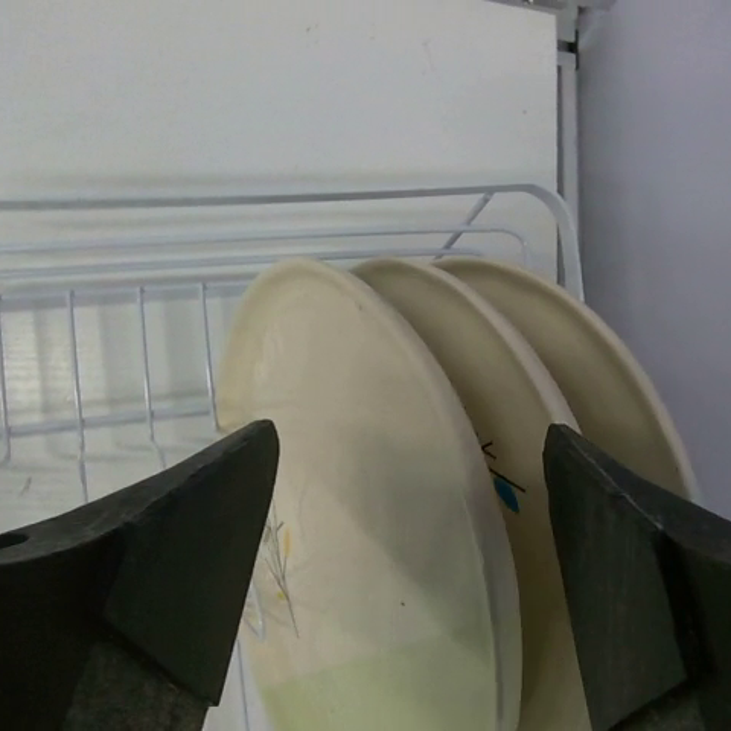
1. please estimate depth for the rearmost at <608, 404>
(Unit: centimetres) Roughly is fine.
I'd say 17 cm.
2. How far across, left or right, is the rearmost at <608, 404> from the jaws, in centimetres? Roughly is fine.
Maybe 6 cm to the right.
